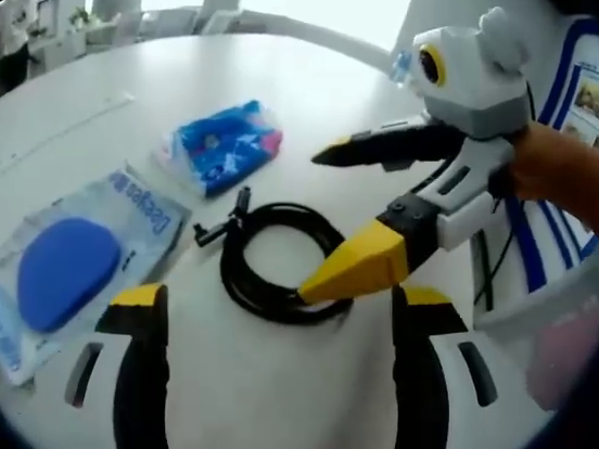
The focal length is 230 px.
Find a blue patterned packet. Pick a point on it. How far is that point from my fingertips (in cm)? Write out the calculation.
Where the fingertips would meet: at (273, 280), depth ≈ 12.4 cm
Blue patterned packet: at (224, 144), depth ≈ 23.4 cm
Forward = object depth - fingertip depth = 23.4 - 12.4 = 11.0 cm
Right of the fingertips ≈ -5.4 cm
Down from the fingertips ≈ -9.9 cm
Total distance = sqrt(forward^2 + right^2 + down^2) = sqrt(11.0^2 + (-5.4)^2 + (-9.9)^2) = 15.8 cm
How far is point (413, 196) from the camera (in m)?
0.10
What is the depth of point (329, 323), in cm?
14.3
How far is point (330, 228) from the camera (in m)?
0.20
